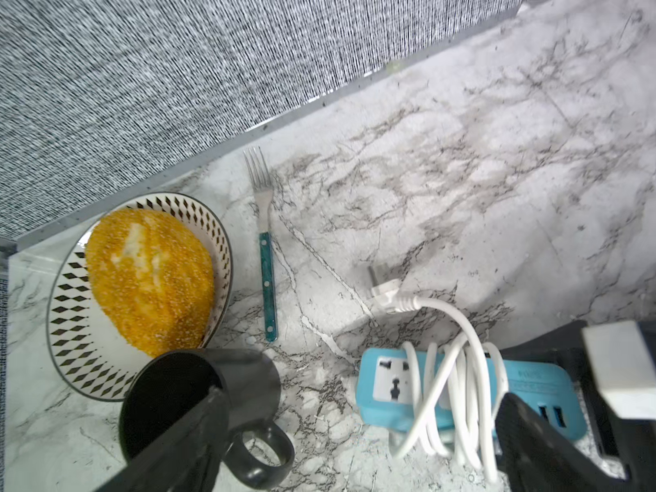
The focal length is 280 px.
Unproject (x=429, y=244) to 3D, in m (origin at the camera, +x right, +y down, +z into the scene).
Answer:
(0.110, -0.001, 0.284)

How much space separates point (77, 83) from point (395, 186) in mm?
352

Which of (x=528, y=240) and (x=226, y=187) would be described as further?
(x=226, y=187)

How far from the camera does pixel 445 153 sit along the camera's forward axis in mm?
312

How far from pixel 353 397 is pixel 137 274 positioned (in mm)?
221

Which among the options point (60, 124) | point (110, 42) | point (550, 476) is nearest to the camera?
point (550, 476)

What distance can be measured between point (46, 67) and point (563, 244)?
53.8 centimetres

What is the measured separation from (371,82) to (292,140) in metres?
0.128

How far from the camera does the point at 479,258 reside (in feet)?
0.882

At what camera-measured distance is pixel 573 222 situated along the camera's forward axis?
259mm

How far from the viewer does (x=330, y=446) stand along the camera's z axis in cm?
25.0

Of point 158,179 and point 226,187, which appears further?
point 158,179

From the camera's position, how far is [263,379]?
0.247 meters

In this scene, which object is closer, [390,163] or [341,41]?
[390,163]

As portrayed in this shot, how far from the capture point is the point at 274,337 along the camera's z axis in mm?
284

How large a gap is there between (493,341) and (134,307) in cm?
32.5

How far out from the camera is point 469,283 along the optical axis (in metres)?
0.264

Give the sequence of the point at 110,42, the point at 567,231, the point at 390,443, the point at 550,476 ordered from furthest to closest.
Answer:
the point at 110,42 > the point at 567,231 > the point at 390,443 > the point at 550,476

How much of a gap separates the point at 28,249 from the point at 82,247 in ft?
0.417

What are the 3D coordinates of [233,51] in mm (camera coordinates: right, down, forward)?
(-107, -210, 334)

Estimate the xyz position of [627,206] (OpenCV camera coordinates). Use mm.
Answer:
(309, -39, 253)

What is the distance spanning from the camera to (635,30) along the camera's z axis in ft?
1.016

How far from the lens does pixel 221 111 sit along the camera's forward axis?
38.4 cm
